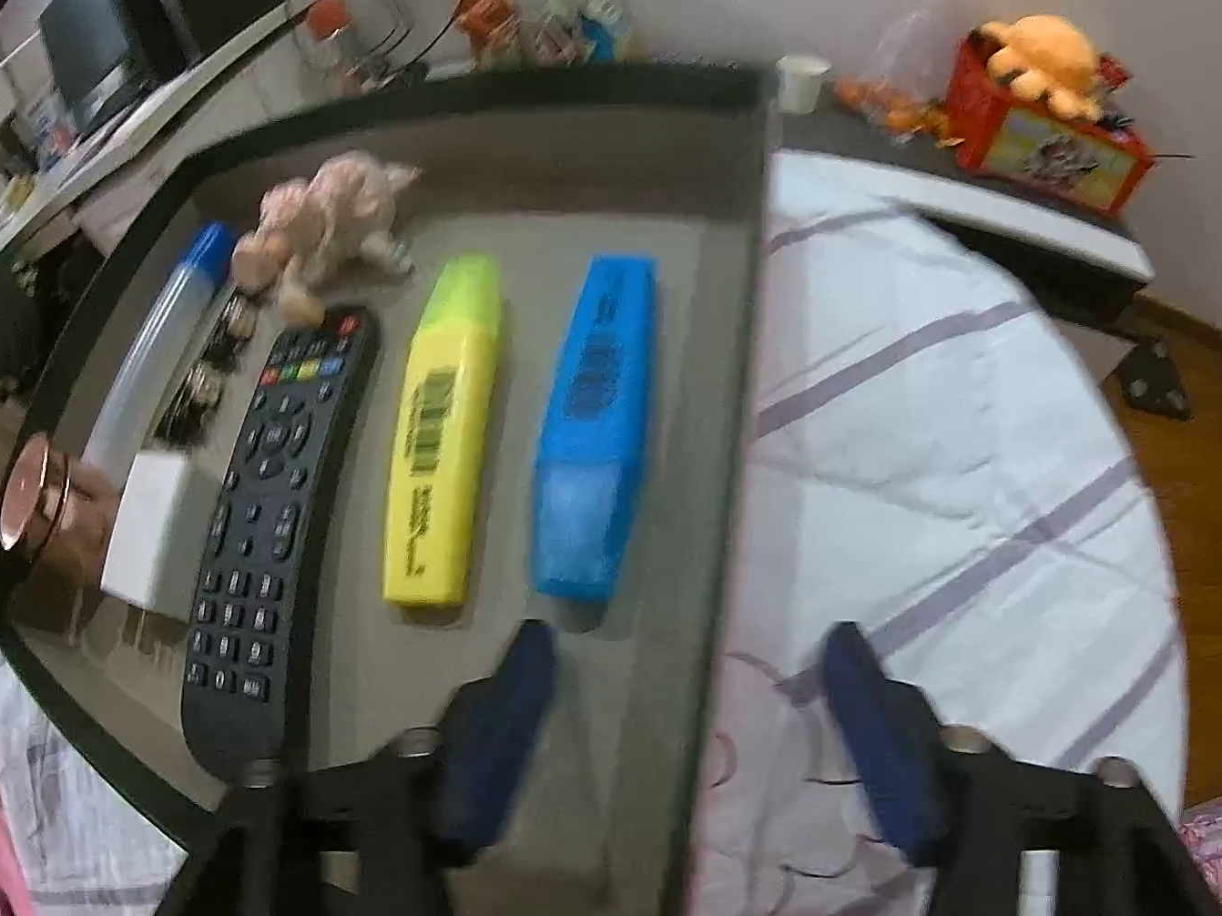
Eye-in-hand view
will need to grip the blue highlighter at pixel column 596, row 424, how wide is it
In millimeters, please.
That'd be about 25 mm.

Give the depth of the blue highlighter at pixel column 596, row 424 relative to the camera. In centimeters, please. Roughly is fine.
Estimated at 13 cm.

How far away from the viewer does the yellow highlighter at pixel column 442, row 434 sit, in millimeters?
Its depth is about 131 mm.

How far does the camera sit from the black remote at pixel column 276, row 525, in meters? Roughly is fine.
The depth is 0.12 m.

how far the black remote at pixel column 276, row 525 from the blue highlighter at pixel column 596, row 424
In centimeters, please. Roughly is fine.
My estimate is 9 cm.

